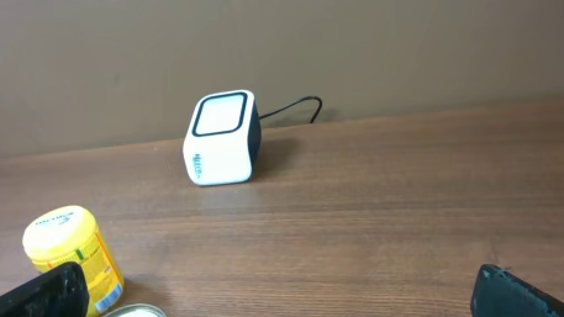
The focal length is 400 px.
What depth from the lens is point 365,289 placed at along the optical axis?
33.4 centimetres

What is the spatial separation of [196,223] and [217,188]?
74mm

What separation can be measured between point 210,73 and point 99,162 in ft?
0.832

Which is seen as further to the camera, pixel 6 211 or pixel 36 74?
pixel 36 74

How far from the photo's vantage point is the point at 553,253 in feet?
1.062

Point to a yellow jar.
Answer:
(75, 254)

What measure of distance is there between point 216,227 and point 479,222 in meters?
0.268

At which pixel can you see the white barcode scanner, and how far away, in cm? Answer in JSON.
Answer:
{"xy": [223, 138], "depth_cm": 51.4}

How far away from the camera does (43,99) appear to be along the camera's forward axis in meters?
0.747

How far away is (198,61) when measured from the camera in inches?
25.68

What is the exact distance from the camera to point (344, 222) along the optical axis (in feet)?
1.361

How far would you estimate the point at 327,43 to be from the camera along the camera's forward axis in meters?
0.597

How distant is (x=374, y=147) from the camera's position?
1.766 ft

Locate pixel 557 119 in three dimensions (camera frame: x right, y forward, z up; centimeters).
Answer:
(34.9, 50.3, 5.0)

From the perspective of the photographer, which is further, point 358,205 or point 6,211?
point 6,211

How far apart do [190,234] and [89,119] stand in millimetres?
429

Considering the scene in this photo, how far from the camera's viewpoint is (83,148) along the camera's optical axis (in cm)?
78.6

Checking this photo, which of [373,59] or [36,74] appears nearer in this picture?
[373,59]

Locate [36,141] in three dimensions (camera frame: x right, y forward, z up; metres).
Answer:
(-0.496, 0.801, 0.035)
